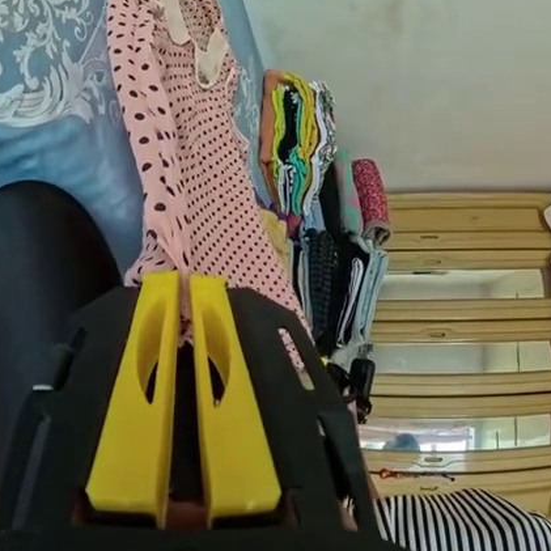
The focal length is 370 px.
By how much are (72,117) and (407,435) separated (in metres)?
2.285

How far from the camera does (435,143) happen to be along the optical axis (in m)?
2.033

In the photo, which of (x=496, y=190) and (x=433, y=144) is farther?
(x=496, y=190)

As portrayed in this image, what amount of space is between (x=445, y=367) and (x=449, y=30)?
1.756m

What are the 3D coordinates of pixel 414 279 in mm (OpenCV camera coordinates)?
(900, 19, 2340)

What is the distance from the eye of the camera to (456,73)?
1536 mm

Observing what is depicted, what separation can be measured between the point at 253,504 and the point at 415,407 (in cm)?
229.9

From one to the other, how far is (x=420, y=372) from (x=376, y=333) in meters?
0.362

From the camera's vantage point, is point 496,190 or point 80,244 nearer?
point 80,244

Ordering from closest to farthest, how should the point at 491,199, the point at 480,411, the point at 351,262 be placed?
the point at 351,262, the point at 480,411, the point at 491,199

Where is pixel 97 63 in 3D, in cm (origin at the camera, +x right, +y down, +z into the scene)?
(-20.6, -27.0, 37.7)

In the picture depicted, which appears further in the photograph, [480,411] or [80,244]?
[480,411]

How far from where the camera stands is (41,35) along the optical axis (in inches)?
10.77

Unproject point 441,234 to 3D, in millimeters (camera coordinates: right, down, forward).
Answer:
(1094, -264, 2327)

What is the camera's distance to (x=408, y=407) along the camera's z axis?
2.076 meters

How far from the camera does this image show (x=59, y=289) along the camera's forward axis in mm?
277

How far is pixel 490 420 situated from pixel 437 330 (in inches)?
25.44

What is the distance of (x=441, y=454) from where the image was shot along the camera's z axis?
6.420ft

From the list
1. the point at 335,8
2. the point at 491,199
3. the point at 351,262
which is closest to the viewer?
the point at 335,8

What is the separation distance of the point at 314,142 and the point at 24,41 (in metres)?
1.139

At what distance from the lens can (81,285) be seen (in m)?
0.292

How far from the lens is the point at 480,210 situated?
2.344 meters

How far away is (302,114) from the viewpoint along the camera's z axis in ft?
4.379
